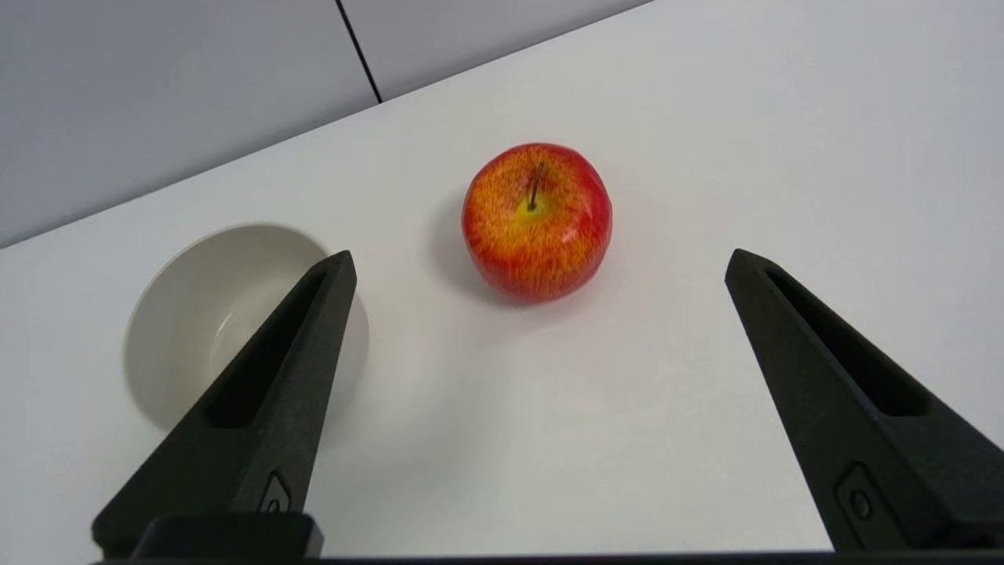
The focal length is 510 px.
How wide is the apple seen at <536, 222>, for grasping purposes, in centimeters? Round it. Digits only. 7
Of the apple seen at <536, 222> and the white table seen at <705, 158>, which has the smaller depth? apple
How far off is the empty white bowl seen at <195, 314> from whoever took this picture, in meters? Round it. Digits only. 0.28
